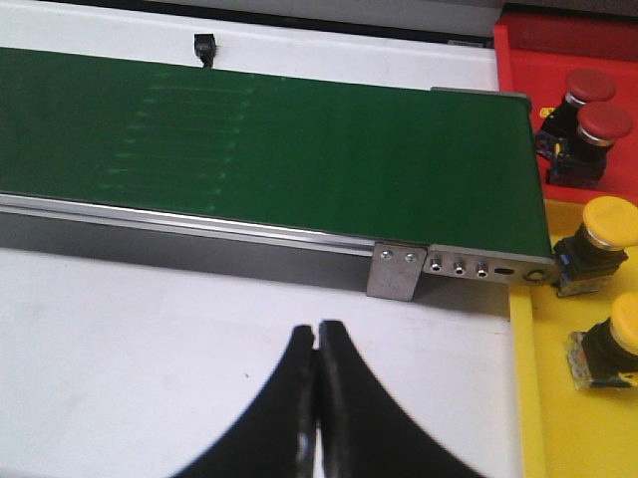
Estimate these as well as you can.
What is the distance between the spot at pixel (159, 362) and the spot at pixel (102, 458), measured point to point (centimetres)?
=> Around 6.2 centimetres
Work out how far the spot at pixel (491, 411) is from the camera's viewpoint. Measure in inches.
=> Around 12.2 inches
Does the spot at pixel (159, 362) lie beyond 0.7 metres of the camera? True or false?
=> False
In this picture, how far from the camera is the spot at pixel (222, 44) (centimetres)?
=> Around 52.3 centimetres
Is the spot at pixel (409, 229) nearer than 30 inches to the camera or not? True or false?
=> True
